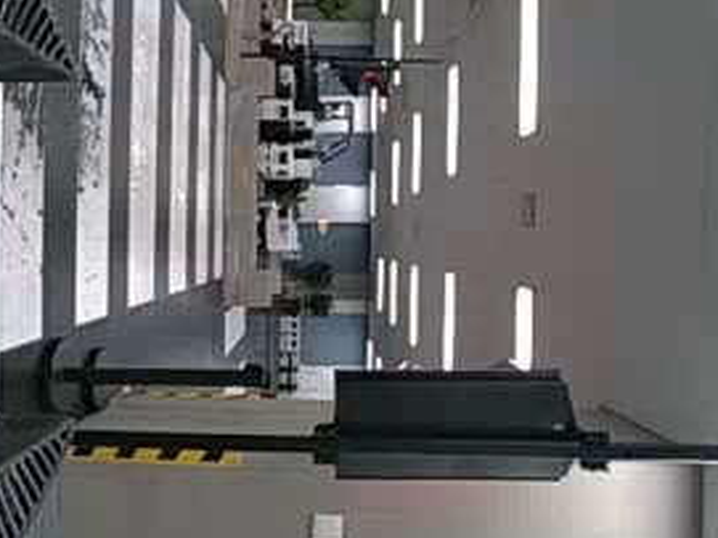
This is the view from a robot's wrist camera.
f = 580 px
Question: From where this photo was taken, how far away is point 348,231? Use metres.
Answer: 12.60 m.

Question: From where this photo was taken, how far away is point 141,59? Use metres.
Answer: 3.34 m.

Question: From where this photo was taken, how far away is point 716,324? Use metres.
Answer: 2.48 m.

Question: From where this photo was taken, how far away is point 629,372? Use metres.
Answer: 3.12 m.

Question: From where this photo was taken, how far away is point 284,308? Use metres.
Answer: 12.63 m.

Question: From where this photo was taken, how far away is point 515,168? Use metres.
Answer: 4.82 m.

